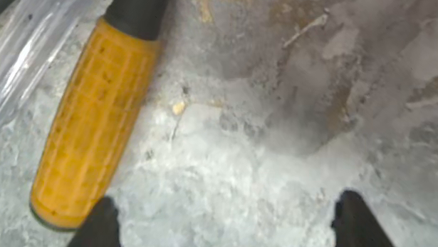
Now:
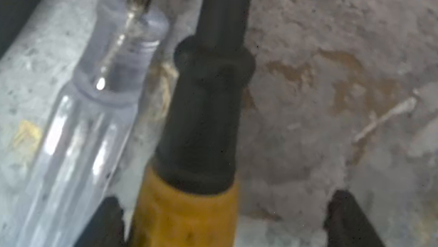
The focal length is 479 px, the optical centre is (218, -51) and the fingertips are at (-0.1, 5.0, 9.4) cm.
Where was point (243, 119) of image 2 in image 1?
[183, 8]
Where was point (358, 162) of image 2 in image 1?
[286, 63]
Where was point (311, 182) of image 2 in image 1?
[253, 78]
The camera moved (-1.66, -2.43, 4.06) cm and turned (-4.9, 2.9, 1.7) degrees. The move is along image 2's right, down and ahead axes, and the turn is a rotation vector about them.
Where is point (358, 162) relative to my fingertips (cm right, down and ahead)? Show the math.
Same point in image 1: (286, 63)
Lens distortion: small
Corrected for the turn = (286, 63) rotated by (4.9, -2.9, -1.7) degrees = (263, 18)
Parallax in y = 18 - 162 = -144 px
Pixels from centre = 18 - (-51) = 69 px
Depth = (focal length × move down - pixels from centre × move ahead) / parallax = (479 × (-2.43) - 69 × 4.06) / (-144) = (-1163.97 - 280.14) / (-144) = -1444.11 / (-144) = 10.0 cm
Right of the camera ≈ 2.9 cm
Down from the camera ≈ 4.2 cm
Offset = (right, down, depth) - fingertips = (2.9, 4.2, 10.0) - (-0.1, 5.0, 9.4) = (3.0, -0.8, 0.6) cm
Between the fingers? maybe
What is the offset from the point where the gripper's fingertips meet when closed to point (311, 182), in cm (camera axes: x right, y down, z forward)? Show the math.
Same point in image 1: (253, 78)
Lens distortion: small
Corrected for the turn = (253, 78) rotated by (4.9, -2.9, -1.7) degrees = (231, 34)
Parallax in y = 34 - 182 = -148 px
Pixels from centre = 34 - (-51) = 85 px
Depth = (focal length × move down - pixels from centre × move ahead) / parallax = (479 × (-2.43) - 85 × 4.06) / (-148) = (-1163.97 - 345.1) / (-148) = -1509.07 / (-148) = 10.2 cm
Right of the camera ≈ 2.0 cm
Down from the camera ≈ 4.6 cm
Offset = (right, down, depth) - fingertips = (2.0, 4.6, 10.2) - (-0.1, 5.0, 9.4) = (2.1, -0.4, 0.8) cm
Between the fingers? maybe
